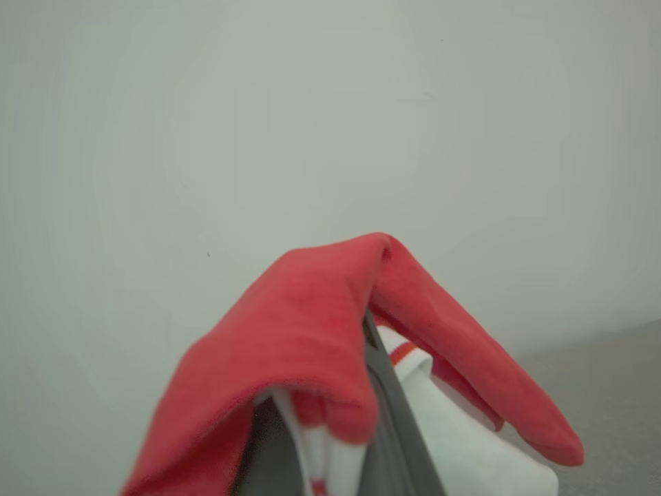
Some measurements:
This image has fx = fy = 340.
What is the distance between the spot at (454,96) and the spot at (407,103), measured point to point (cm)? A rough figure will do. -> 10 centimetres
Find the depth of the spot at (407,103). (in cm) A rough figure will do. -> 63 centimetres
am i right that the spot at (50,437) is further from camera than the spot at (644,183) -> No
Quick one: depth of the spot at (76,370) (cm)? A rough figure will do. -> 55 centimetres
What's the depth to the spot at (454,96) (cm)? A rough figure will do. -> 65 centimetres
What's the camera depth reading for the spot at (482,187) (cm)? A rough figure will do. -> 67 centimetres
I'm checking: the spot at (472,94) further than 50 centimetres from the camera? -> Yes
